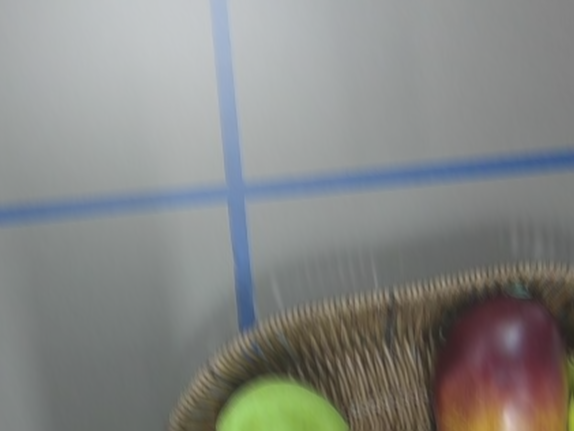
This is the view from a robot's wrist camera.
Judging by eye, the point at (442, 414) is 32.0 cm from the camera.
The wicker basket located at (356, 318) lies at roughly 33.6 cm from the camera.
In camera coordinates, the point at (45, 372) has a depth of 36.7 cm.
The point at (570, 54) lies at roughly 37.5 cm from the camera.
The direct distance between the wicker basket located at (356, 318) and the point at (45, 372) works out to 18.9 cm.
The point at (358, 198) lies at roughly 37.2 cm from the camera.
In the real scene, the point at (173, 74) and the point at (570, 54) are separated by 22.8 cm, point to point.
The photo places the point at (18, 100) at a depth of 36.7 cm.
